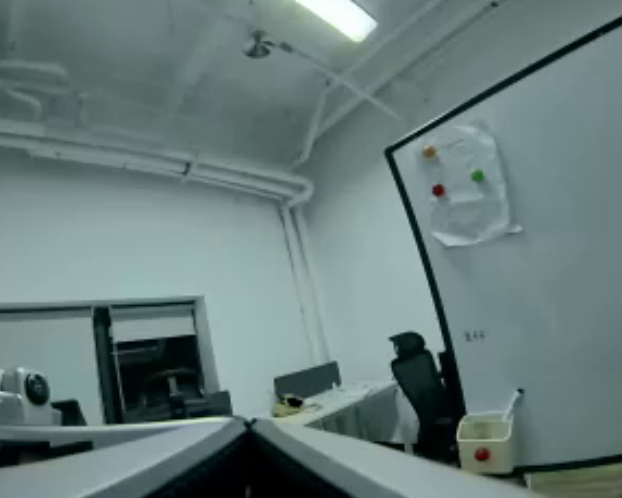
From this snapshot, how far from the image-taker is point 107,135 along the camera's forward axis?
200.6 centimetres

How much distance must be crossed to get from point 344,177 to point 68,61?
2705 mm

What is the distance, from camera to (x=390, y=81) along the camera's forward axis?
2.988 metres

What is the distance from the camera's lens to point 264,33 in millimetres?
1678

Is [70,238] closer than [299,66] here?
Yes

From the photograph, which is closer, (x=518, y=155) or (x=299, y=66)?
(x=518, y=155)

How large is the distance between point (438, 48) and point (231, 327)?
3068mm

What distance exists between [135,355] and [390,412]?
7.377 ft

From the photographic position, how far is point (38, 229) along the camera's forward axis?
181.0 centimetres

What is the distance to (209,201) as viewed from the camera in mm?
2954

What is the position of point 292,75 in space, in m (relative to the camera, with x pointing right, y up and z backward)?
(-0.137, 1.627, -2.888)

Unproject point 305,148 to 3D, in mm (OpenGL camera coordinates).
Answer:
(-40, 991, -3201)

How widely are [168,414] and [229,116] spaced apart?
280.6 cm

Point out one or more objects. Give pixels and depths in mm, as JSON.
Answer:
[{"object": "marker", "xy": [514, 405], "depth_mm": 682}]

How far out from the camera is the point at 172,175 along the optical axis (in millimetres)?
2520

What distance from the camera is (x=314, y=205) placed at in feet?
11.759

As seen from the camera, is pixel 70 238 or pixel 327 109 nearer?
pixel 70 238

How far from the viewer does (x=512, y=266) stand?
2.375ft
